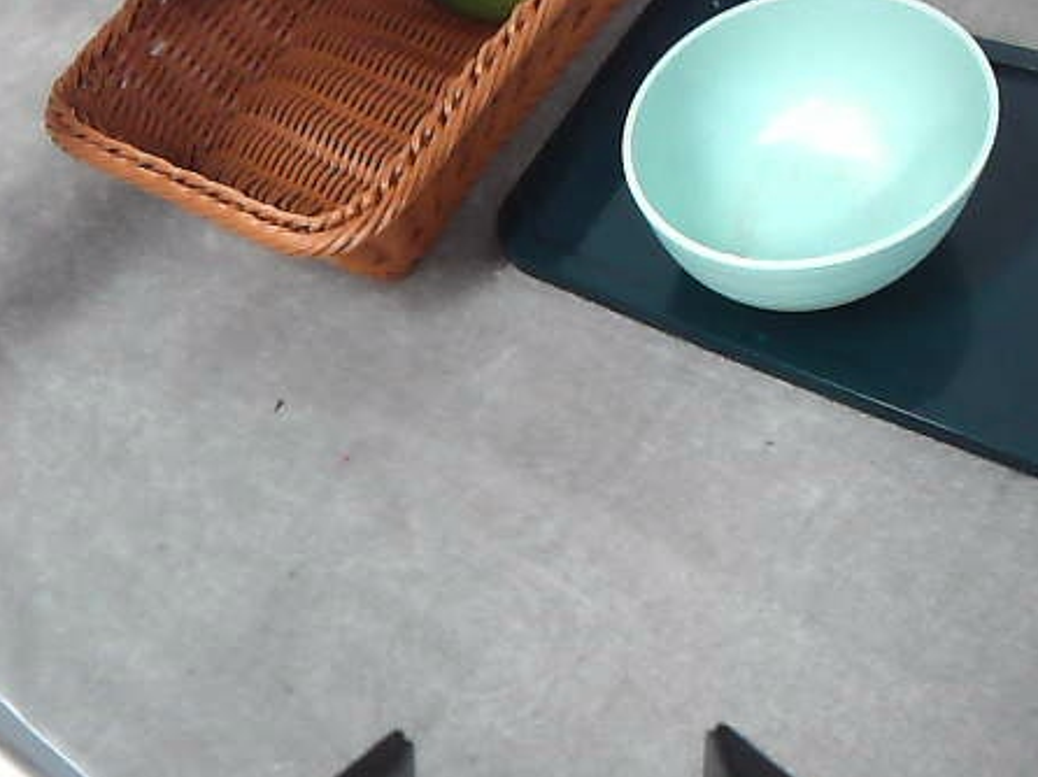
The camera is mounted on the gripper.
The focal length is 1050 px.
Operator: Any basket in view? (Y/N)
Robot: Y.
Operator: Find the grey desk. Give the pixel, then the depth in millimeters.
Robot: [492, 543], 376 mm
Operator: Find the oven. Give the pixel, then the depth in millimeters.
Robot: Oven not visible.
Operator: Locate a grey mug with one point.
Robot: No grey mug in this image.
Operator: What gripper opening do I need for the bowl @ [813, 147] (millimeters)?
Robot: Around 120 mm.
